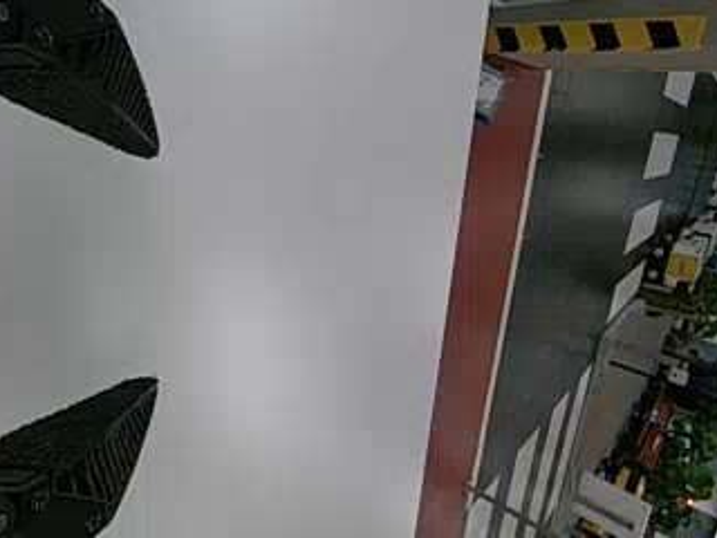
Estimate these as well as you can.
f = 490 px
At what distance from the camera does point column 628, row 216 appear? About 219.4 inches
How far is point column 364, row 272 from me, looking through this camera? About 18.6 inches
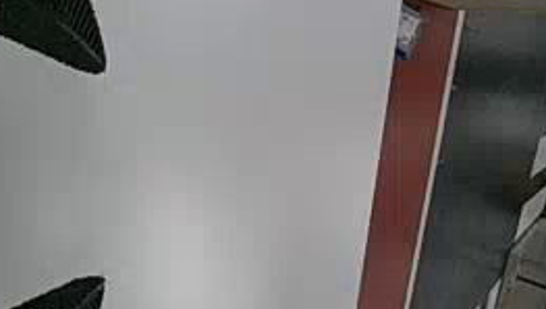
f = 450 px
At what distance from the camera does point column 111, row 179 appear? About 12.2 inches
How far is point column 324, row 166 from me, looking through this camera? About 20.1 inches
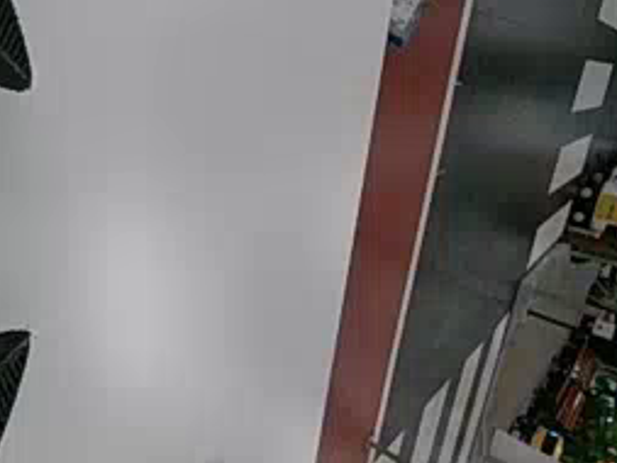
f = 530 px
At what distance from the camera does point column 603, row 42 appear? About 248.3 inches
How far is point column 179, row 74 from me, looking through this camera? About 13.5 inches
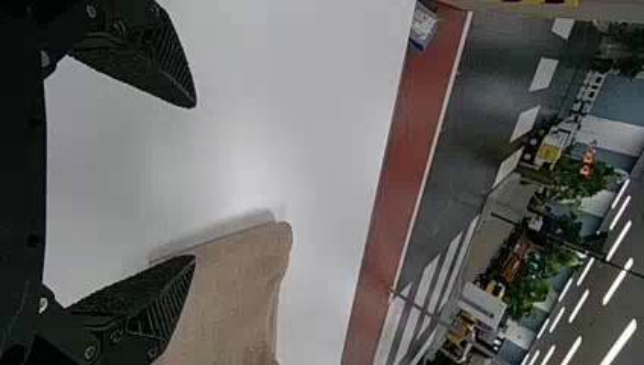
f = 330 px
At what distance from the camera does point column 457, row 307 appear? About 303.2 inches
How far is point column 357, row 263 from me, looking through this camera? About 28.0 inches
